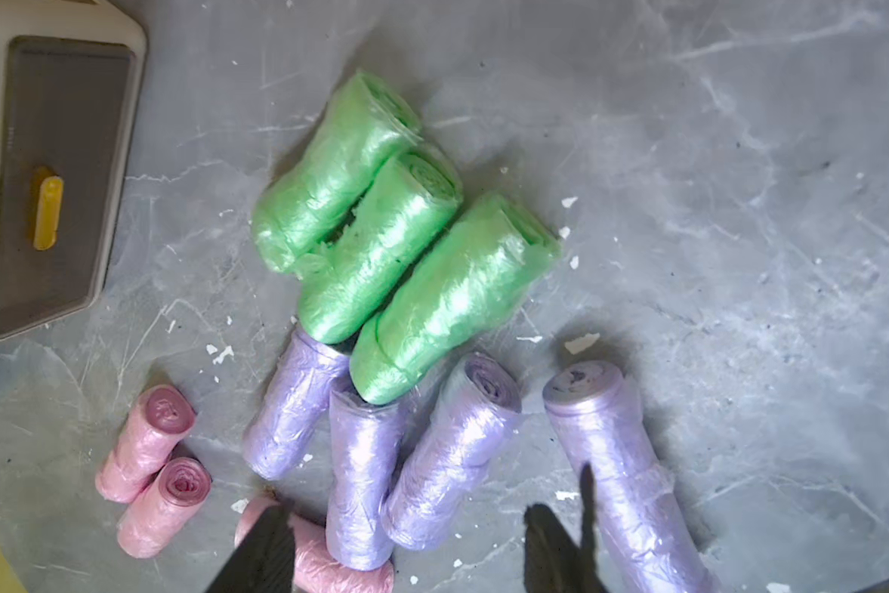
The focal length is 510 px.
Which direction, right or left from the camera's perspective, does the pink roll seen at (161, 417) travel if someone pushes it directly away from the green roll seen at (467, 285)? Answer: left
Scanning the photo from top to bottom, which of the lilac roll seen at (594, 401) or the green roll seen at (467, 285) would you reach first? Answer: the green roll
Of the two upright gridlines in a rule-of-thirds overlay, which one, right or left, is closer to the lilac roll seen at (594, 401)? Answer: right
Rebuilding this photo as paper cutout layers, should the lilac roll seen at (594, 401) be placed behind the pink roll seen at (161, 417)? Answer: no
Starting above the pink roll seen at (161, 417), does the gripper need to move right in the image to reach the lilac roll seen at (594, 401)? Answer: yes
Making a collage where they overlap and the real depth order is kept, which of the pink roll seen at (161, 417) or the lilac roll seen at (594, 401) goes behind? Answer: the pink roll
